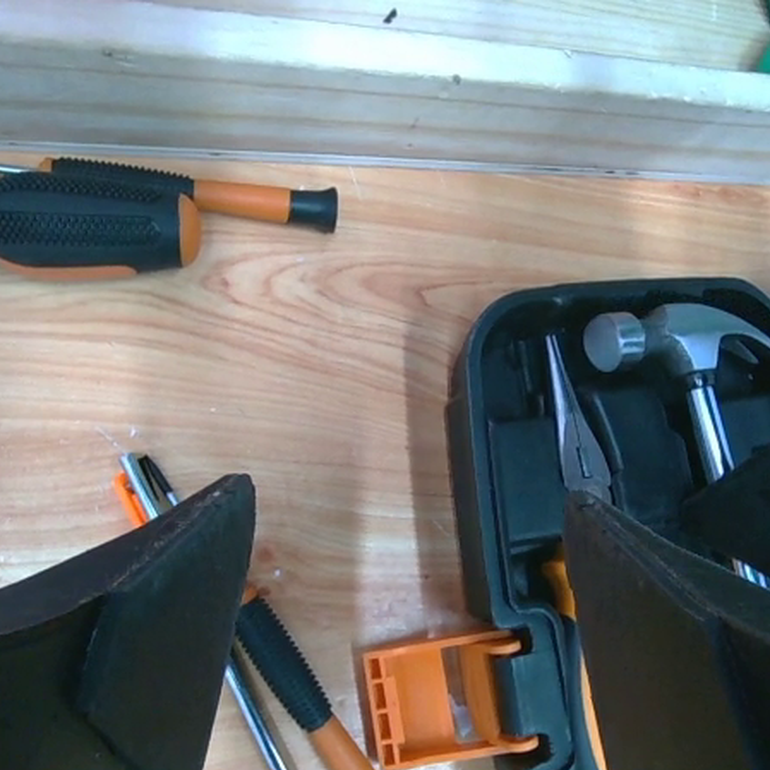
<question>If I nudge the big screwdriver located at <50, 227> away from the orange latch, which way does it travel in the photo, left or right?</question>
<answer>left</answer>
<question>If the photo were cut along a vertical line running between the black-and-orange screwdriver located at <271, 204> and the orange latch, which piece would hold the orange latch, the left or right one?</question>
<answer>right</answer>
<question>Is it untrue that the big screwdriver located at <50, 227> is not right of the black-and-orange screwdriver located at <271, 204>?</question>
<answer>no</answer>
